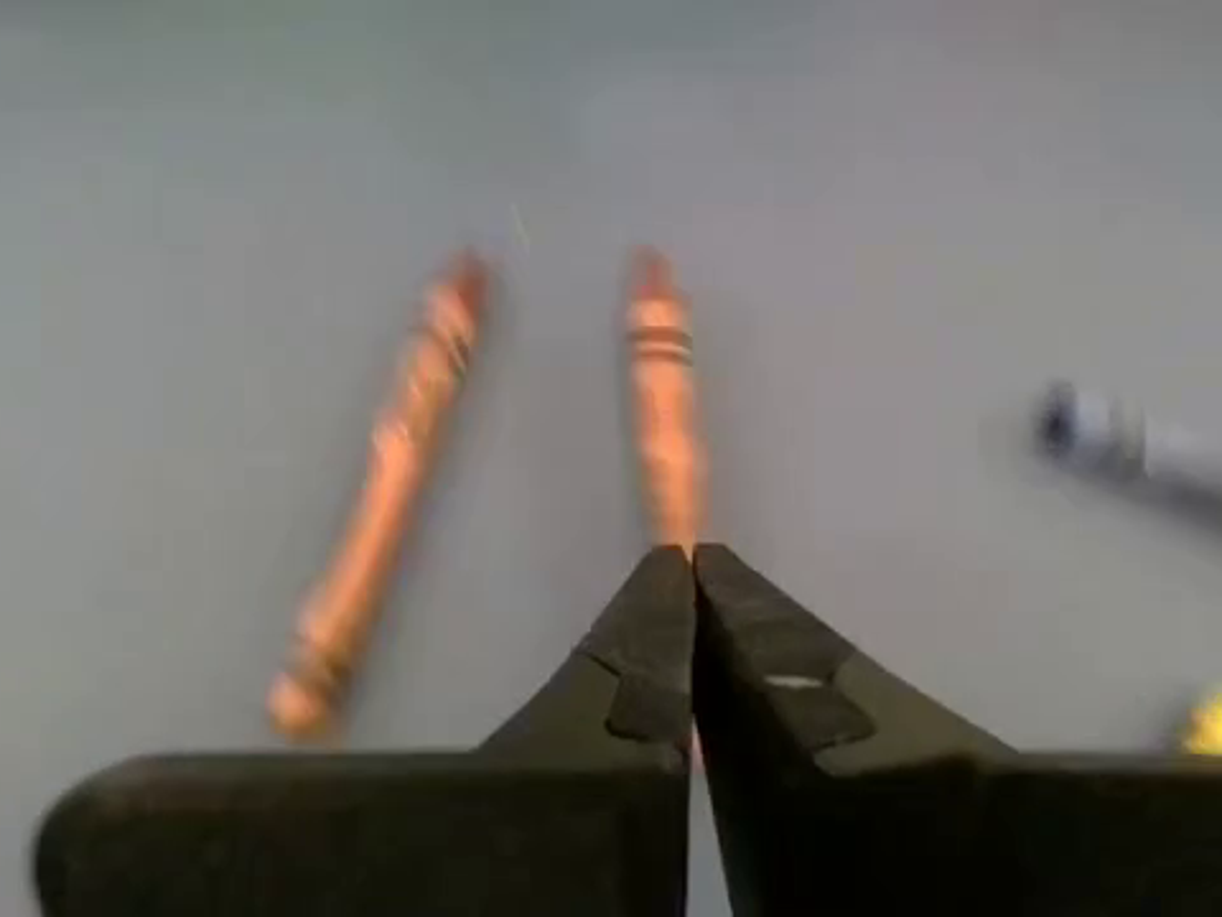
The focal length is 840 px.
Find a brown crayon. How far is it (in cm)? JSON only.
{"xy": [342, 599], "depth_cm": 13.6}
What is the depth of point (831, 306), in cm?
16.1
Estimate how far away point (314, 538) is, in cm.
14.3
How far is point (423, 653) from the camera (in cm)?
13.6
